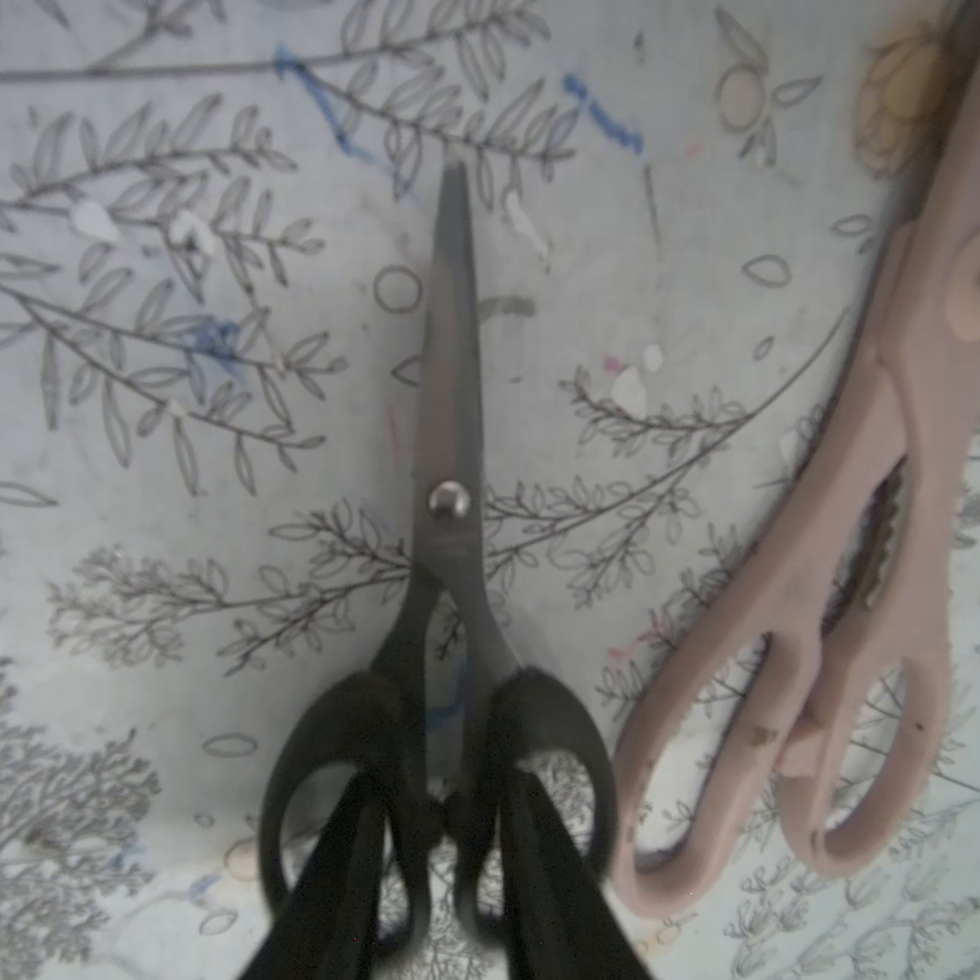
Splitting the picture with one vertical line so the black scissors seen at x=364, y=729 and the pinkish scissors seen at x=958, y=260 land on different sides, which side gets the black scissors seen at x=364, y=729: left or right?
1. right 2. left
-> 2
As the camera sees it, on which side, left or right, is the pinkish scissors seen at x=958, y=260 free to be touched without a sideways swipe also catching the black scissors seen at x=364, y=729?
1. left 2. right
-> 2
